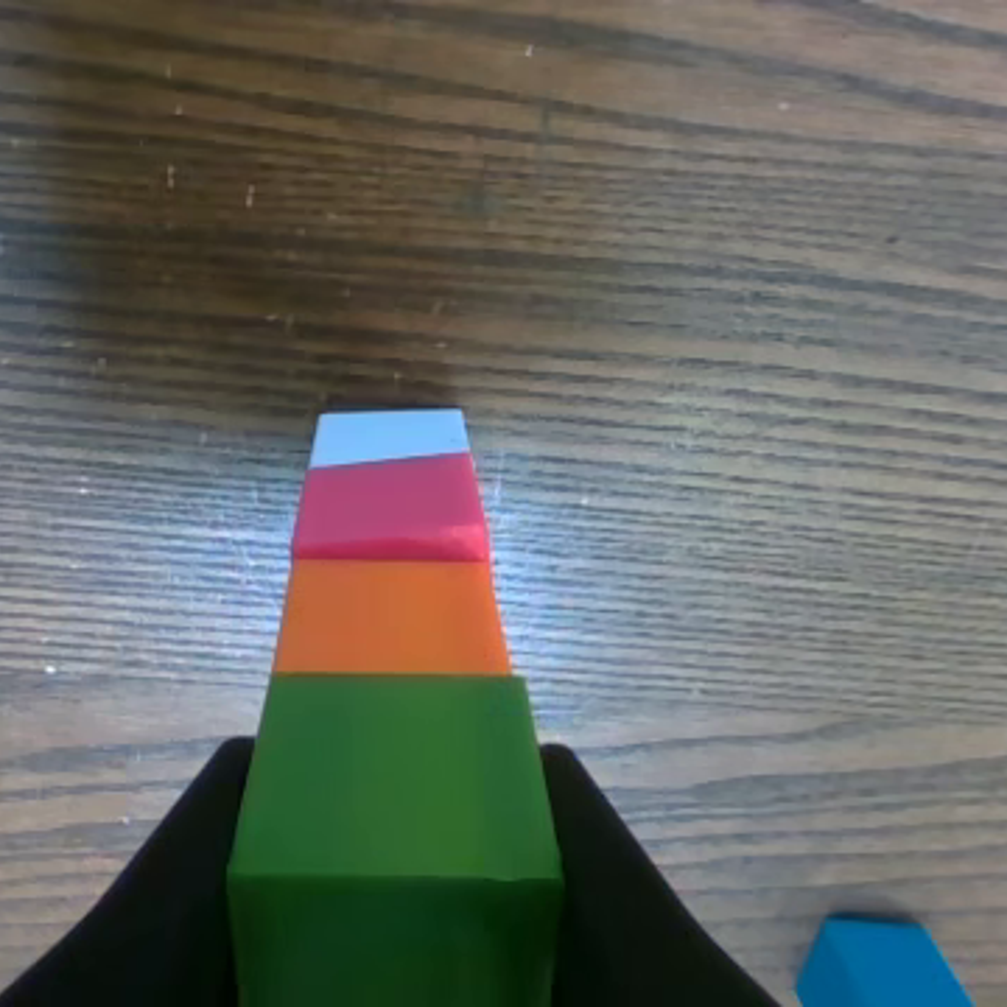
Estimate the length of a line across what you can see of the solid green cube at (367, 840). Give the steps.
Physical span ≈ 2.6 cm
Endpoints: (236, 840), (552, 840)
Span in pixels = 552 - 236 = 316 px
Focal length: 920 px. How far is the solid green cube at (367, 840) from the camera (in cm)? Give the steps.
Distance = focal length · physical span / span in pixels = 920 · 2.6 / 316 = 7.6 cm
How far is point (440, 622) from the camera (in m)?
0.104
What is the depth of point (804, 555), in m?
0.178
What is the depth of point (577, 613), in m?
0.183
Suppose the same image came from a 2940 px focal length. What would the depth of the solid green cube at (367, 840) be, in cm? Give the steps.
Distance = focal length · physical span / span in pixels = 2940 · 2.6 / 316 = 24.2 cm
